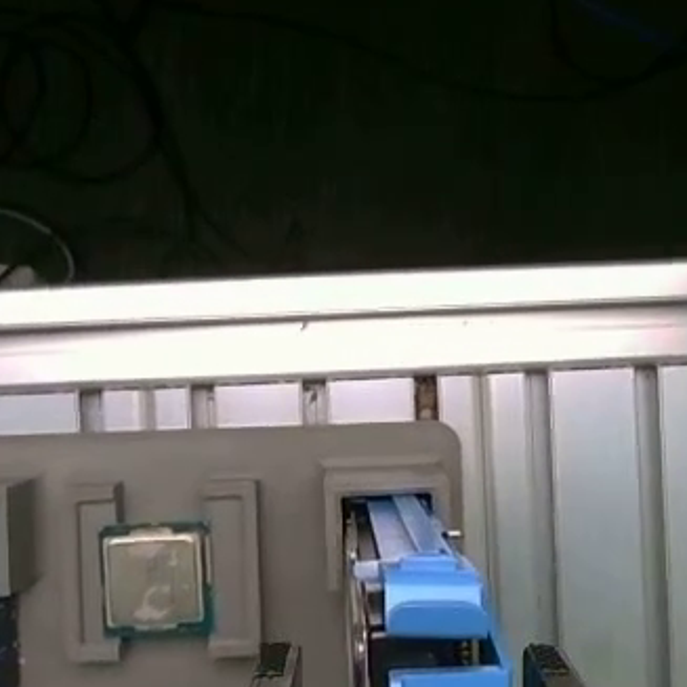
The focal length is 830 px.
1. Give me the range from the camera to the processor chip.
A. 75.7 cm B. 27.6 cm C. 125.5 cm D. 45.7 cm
B
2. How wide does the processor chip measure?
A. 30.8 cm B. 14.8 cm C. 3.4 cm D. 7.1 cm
C
